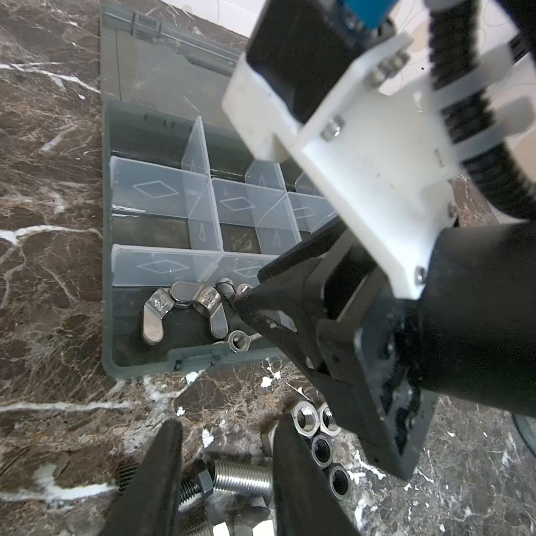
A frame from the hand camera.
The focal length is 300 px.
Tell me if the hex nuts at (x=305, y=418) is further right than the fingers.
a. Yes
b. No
a.
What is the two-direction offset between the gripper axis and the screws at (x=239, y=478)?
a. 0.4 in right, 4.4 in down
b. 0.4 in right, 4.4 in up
a.
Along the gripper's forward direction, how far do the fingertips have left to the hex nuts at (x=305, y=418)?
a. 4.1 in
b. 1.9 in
a.
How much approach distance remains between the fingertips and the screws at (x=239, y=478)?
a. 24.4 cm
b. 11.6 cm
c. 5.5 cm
c.
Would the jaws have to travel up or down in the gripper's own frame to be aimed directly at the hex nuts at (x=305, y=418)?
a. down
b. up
a.
